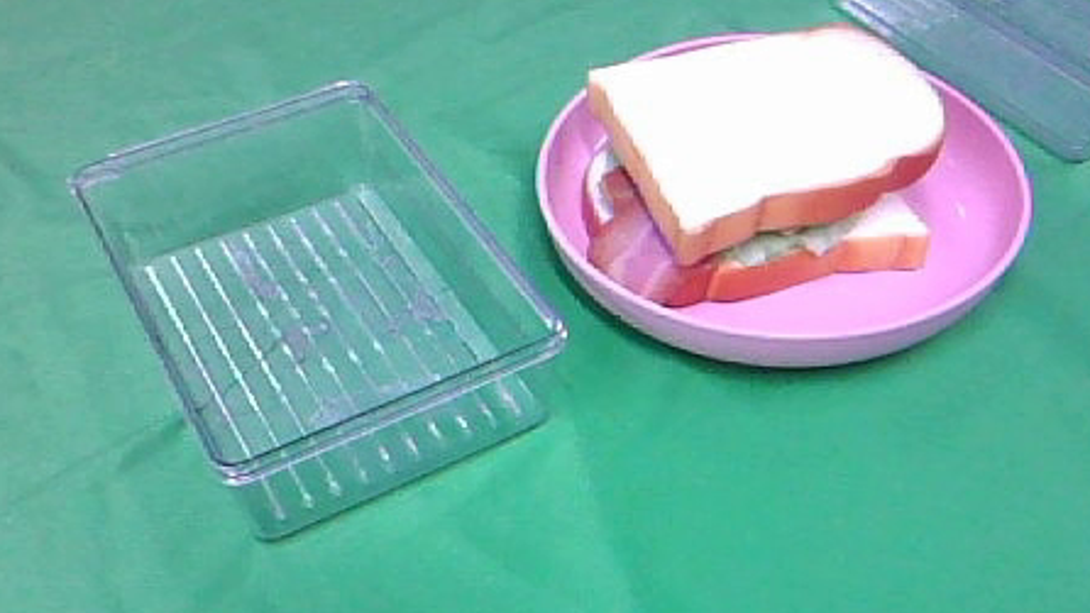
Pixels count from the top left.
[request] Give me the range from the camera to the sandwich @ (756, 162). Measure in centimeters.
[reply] 49.1 cm.
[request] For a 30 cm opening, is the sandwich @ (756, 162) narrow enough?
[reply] Yep.
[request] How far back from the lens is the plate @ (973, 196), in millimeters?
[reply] 538 mm.
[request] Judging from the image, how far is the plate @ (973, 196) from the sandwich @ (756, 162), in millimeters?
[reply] 114 mm.
